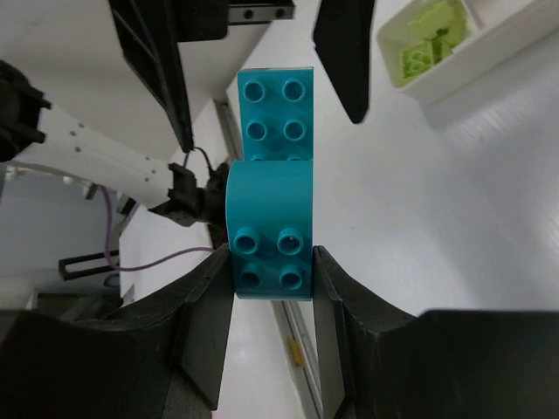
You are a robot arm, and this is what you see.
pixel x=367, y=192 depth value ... 428 mm.
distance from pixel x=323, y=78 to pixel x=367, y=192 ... 210 mm.
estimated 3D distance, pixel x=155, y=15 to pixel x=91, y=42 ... 610 mm.
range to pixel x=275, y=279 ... 132 mm.
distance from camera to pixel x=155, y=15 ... 138 mm.
